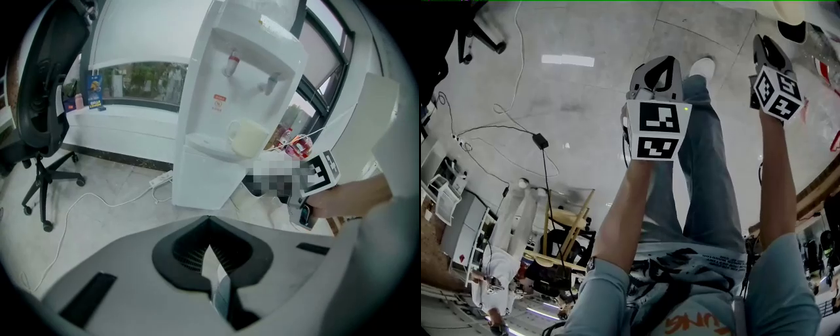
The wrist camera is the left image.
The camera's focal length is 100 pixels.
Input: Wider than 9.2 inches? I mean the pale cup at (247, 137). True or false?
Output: false
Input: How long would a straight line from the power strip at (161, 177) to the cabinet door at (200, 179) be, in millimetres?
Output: 374 millimetres
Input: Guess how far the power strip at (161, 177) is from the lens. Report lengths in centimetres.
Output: 65.7 centimetres
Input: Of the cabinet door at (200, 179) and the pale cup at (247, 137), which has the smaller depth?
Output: the pale cup
